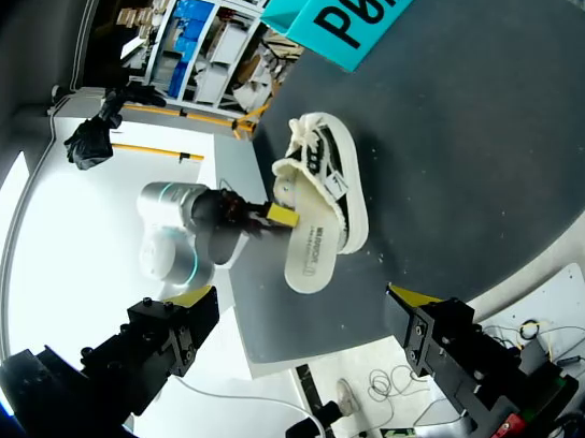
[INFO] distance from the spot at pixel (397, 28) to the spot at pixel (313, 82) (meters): 0.24
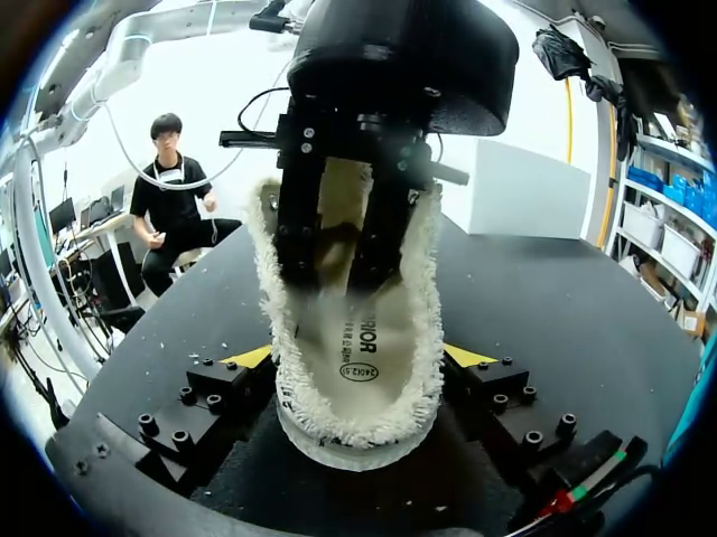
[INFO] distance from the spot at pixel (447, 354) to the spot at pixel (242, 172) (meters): 1.78
